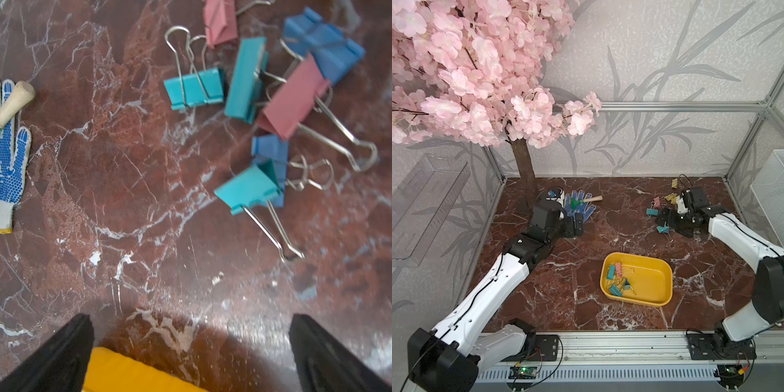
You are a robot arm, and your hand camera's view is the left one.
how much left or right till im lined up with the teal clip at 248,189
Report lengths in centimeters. right by 4.2
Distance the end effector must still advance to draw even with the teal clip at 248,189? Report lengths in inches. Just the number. 3.4
